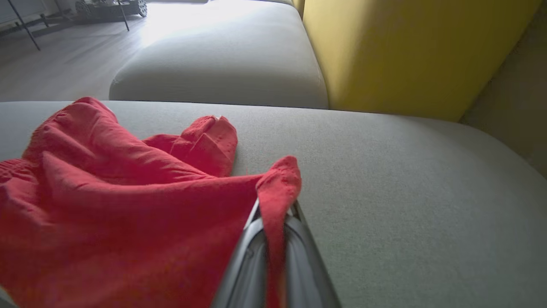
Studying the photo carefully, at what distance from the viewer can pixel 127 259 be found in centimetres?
14.3

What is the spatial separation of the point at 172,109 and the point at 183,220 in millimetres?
249

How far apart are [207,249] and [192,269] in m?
0.01

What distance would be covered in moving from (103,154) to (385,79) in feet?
1.52

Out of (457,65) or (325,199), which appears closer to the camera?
(325,199)

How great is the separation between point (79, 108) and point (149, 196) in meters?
0.17

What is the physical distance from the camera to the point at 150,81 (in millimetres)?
505

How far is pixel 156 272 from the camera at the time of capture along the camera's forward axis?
13.6 centimetres

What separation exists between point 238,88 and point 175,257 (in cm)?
43.2

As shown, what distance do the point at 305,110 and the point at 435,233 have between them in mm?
243

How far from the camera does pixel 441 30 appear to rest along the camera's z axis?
0.34m

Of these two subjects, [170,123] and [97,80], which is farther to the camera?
[97,80]

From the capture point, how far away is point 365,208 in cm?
22.2

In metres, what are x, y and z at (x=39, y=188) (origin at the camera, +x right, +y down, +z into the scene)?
(-0.199, 0.029, 0.172)

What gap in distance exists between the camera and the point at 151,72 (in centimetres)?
51.1

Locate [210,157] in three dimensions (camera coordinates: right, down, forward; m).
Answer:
(-0.060, 0.004, 0.203)

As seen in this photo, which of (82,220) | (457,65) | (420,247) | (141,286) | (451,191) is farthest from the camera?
(457,65)

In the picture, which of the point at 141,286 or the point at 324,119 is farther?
the point at 324,119

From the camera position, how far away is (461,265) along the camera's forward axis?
187 millimetres

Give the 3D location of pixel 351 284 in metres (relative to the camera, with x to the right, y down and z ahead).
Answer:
(0.063, 0.106, 0.170)

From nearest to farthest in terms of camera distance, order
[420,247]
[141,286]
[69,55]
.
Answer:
[141,286], [420,247], [69,55]

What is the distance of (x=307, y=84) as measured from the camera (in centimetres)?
52.6

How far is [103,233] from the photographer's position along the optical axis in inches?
5.96
